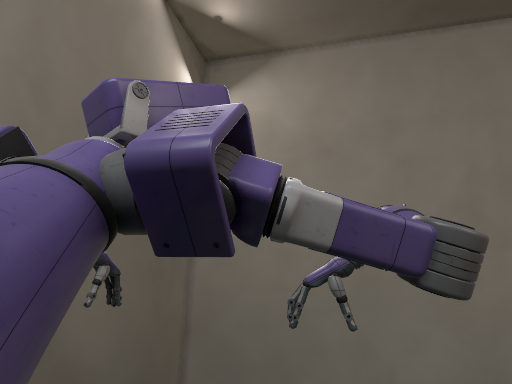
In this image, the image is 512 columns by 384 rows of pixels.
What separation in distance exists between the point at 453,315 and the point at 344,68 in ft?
5.29

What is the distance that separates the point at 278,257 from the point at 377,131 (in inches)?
38.76

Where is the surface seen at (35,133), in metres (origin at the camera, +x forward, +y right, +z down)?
(1.205, -0.742, -0.197)

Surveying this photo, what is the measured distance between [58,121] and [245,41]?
5.037 feet

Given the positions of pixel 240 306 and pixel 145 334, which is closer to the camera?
pixel 145 334

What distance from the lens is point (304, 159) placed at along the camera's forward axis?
228.3 cm

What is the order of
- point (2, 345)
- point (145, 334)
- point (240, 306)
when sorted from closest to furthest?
point (2, 345) < point (145, 334) < point (240, 306)

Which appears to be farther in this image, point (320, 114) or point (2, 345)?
point (320, 114)

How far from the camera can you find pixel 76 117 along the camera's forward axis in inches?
54.74

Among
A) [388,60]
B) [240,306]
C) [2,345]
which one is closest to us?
[2,345]

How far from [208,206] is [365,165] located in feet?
6.37

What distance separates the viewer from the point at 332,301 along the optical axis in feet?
6.61

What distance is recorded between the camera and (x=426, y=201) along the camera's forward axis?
2.03 meters

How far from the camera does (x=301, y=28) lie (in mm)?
2322

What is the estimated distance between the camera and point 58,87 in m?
1.31

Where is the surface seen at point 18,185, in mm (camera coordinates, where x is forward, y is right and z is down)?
(346, -230, -6)

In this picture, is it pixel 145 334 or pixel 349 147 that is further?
pixel 349 147

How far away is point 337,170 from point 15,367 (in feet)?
6.80

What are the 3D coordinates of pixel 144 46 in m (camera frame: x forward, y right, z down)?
(1.885, -0.587, -0.766)

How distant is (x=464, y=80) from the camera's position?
2153mm

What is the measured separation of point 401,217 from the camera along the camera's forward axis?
0.44 meters

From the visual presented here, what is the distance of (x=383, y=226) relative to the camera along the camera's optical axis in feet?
1.41

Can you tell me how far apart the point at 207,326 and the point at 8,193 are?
2.00 metres
